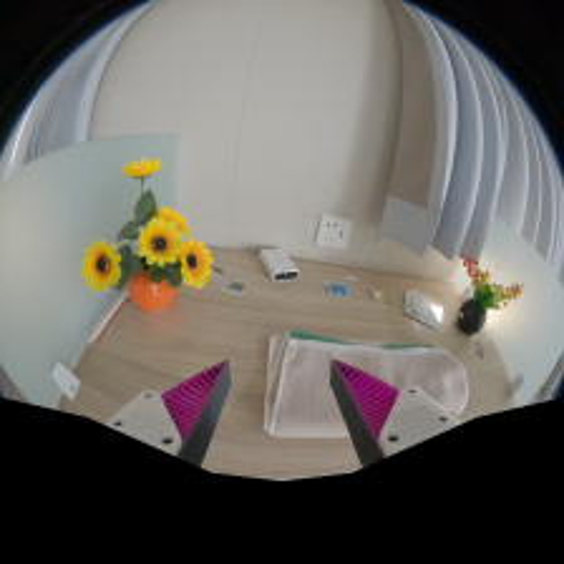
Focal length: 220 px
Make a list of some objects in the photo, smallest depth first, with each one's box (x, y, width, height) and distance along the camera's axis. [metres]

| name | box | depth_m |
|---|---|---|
| yellow sunflower | [81, 242, 40, 50] | 0.214 |
| yellow sunflower | [121, 159, 40, 20] | 0.223 |
| folded beige cloth | [264, 337, 204, 101] | 0.257 |
| yellow sunflower | [136, 217, 45, 50] | 0.260 |
| yellow sunflower | [181, 239, 33, 51] | 0.309 |
| orange flower pot | [128, 269, 48, 43] | 0.331 |
| yellow sunflower | [156, 206, 33, 28] | 0.335 |
| white power bank | [259, 249, 41, 33] | 0.519 |
| blue sticker | [325, 282, 22, 15] | 0.531 |
| white wall socket | [315, 214, 37, 35] | 0.580 |

